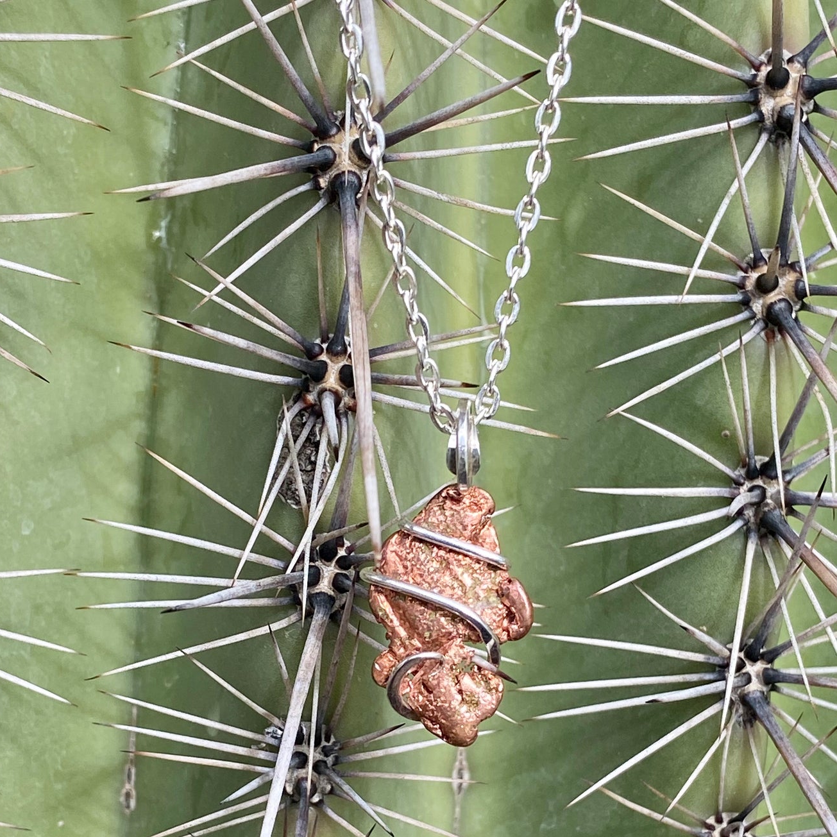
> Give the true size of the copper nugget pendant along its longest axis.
Roughly 1.1 inches
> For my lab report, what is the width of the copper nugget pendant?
Roughly 0.7 inches
